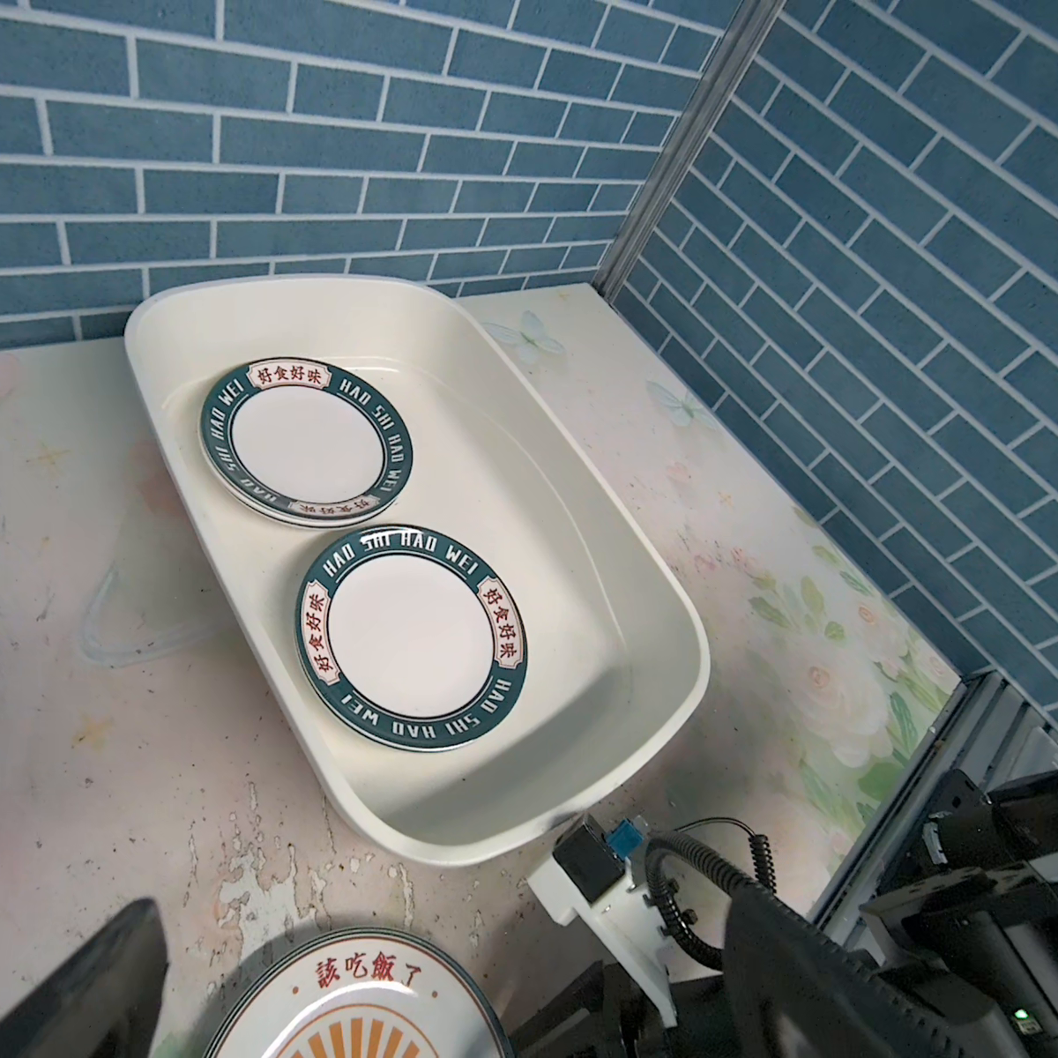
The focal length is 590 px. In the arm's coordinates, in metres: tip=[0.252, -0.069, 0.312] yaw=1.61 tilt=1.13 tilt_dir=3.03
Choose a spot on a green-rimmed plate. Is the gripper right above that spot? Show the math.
Green-rimmed plate: pixel (408, 626)
Going straight down, the gripper lands at: (267, 1014)
Error right in the image ≈ 0.069 m
Error up in the image ≈ 0.235 m
Image right, in the arm's axes = (cos(yaw), sin(yaw)) = (cos(1.61), sin(1.61)) = (-0.039, 0.999)
Image up, in the arm's axes = (-sin(yaw), cos(yaw)) = (-0.999, -0.039)
Move = error right × image right + error up × image up = 0.069 × (-0.039, 0.999) + 0.235 × (-0.999, -0.039) = (-0.237, 0.060) m
New position = tip + move = (0.252, -0.069) + (-0.237, 0.060) = (0.015, -0.009) m
Length of the move = √((-0.237)² + 0.060²) = 0.244 m
Lined up (within 0.02 m)? 0.244 ≥ 0.02, so no
